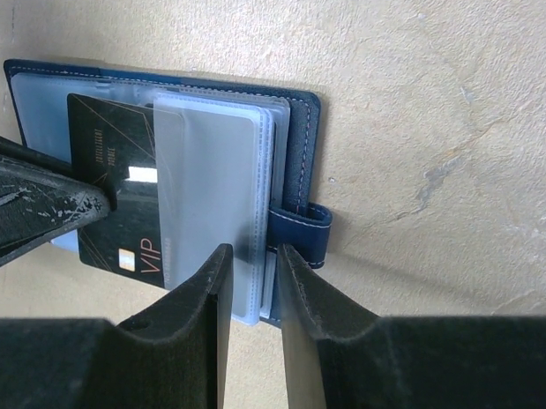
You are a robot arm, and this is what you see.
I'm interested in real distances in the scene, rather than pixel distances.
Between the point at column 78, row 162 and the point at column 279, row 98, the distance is 9.6 cm.
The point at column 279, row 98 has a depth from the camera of 14.1 cm.
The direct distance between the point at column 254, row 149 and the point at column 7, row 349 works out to 11.2 cm.
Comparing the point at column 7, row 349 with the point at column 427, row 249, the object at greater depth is the point at column 427, row 249.
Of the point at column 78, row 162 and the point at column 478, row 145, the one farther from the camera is the point at column 78, row 162.
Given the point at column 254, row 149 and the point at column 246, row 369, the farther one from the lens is the point at column 246, row 369.
